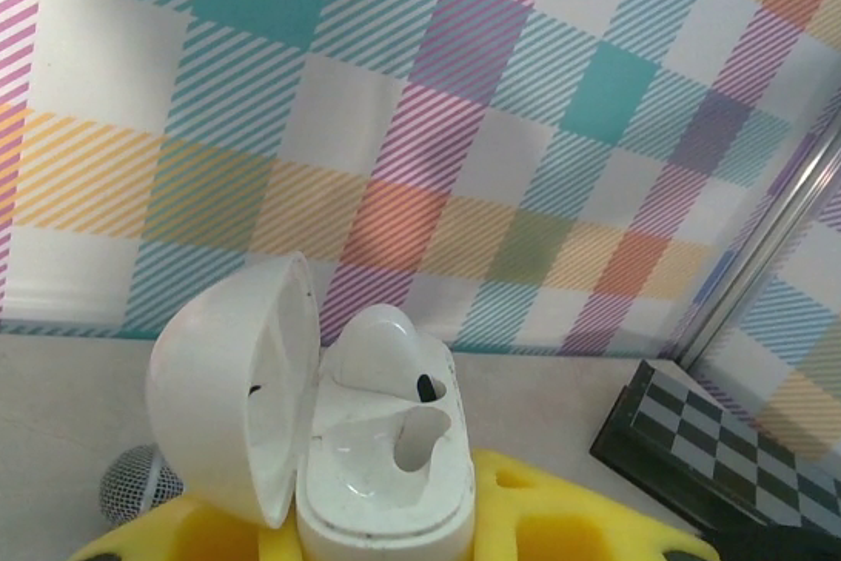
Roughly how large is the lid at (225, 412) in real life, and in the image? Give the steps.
Real size ≈ 2.9 cm
Endpoints: (213, 502), (247, 267)
Size in the image = √((247 − 213)² + (502 − 267)²) = 237 px
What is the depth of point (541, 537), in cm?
7.0
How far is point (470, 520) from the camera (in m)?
0.06
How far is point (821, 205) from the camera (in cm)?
78.0
